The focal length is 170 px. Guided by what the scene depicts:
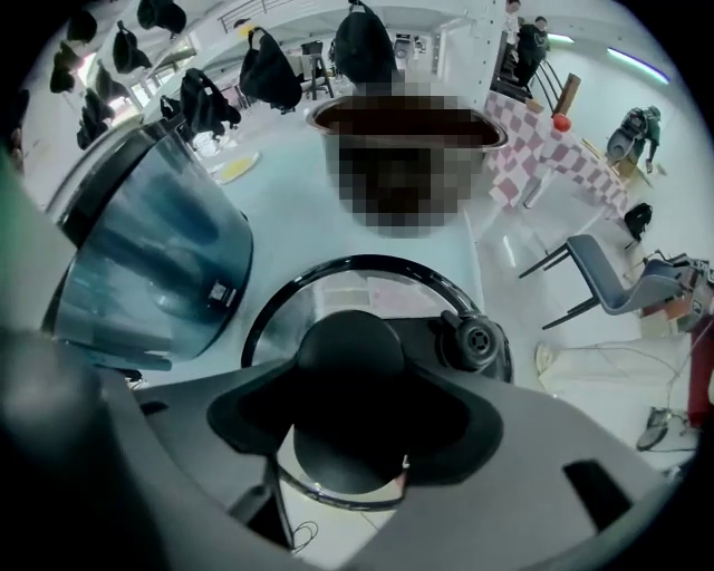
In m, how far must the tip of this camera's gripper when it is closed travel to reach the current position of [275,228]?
0.226

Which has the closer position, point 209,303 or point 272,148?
point 209,303

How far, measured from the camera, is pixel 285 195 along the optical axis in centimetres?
27.6

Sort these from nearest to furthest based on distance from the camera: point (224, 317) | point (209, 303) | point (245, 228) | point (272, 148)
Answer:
point (209, 303) < point (224, 317) < point (245, 228) < point (272, 148)

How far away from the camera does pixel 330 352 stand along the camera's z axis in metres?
0.089

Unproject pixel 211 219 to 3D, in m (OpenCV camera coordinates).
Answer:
(-0.148, -0.063, 0.137)

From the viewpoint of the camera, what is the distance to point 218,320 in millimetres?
162

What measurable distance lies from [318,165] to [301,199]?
0.110 metres

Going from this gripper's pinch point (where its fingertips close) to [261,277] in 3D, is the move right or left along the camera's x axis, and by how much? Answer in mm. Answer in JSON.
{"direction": "left", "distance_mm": 119}

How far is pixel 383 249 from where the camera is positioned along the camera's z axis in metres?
0.216

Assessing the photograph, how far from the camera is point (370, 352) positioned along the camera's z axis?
0.090 meters

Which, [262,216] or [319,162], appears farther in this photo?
[319,162]

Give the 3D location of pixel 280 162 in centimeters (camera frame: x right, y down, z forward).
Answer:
(-17.7, -28.3, 33.7)

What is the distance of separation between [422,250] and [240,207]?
336mm

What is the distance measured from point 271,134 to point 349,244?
61.3 cm

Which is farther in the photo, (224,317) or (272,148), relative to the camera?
(272,148)

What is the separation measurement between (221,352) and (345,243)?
223mm

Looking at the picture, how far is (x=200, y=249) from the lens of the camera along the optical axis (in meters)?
0.126

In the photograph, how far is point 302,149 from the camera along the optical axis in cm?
35.2

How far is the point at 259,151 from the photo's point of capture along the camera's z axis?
1.288ft

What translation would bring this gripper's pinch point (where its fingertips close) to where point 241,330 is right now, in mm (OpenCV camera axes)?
(-136, 11, 79)

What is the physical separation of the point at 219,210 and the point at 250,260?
0.085 metres

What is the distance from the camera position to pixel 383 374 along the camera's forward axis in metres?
0.086

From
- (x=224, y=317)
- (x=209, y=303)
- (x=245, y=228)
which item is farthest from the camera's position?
(x=245, y=228)

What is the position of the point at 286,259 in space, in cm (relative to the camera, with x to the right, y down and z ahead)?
(-9.4, -2.9, 22.1)

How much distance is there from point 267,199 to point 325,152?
0.598 ft
